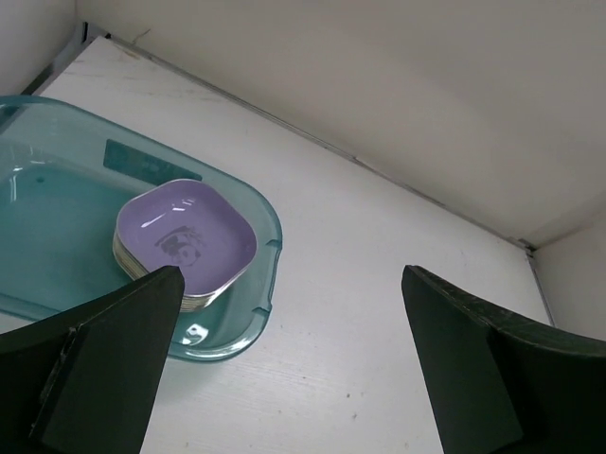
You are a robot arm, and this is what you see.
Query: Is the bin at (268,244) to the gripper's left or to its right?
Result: left
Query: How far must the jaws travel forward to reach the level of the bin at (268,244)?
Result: roughly 0.208 m
